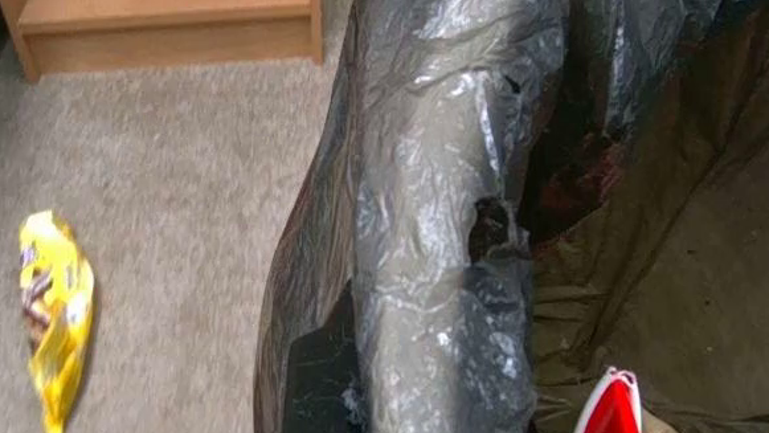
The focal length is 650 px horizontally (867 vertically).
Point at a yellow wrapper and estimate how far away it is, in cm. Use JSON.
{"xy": [57, 314], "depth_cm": 62.0}
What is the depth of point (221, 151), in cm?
77.5
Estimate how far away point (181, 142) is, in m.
0.786
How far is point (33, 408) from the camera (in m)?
0.603
